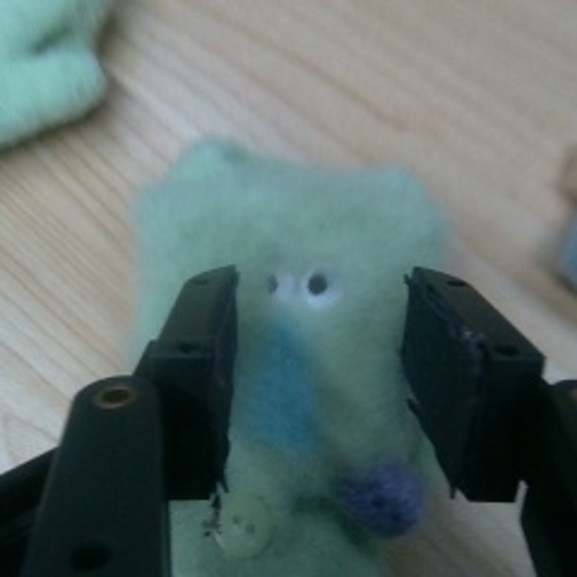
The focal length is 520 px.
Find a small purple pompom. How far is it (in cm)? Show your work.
Location: (381, 498)
Opposite edges: (347, 516), (420, 486)
Size in the image = √((420 - 347)² + (516 - 486)²) = 79 px
True size ≈ 1.6 cm
Distance from the camera = focal length · true size / size in the image = 520 · 1.6 / 79 = 10.5 cm
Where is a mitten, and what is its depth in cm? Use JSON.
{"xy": [308, 349], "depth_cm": 10.7}
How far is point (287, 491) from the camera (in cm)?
10.3
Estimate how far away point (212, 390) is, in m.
0.072
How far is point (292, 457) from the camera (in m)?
0.103
